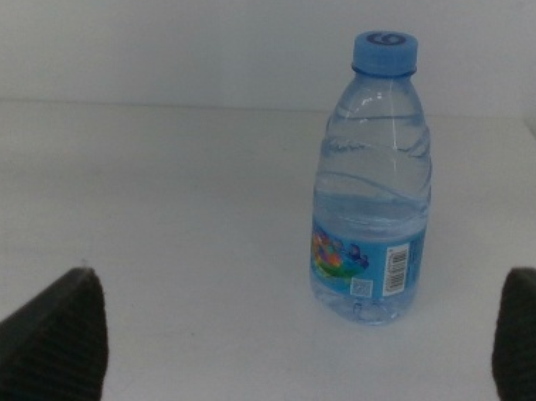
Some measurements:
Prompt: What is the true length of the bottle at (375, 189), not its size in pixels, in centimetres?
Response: 16.7 cm

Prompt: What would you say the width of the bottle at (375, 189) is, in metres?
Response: 0.064 m

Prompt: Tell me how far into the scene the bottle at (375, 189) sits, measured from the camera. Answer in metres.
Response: 0.342 m

